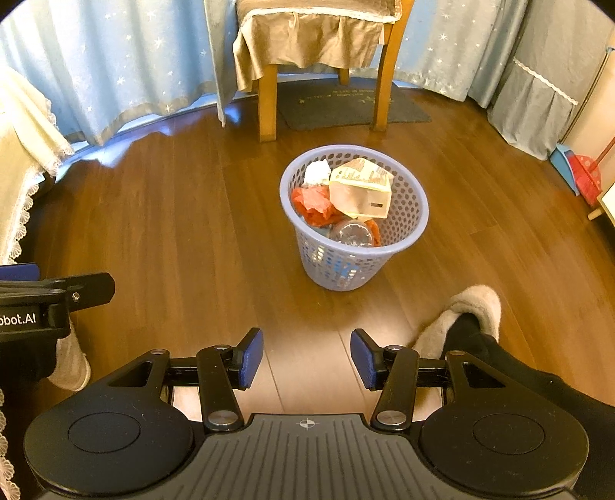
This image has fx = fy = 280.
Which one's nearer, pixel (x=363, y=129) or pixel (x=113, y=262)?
Pixel (x=113, y=262)
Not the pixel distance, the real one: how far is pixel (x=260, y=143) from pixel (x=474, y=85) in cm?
About 113.5 centimeters
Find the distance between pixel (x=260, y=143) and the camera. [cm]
About 86.4 centimeters
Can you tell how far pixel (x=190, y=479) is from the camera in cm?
About 3.8 centimeters
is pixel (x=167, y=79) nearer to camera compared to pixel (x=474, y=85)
Yes
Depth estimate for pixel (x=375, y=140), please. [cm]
About 91.3 centimeters
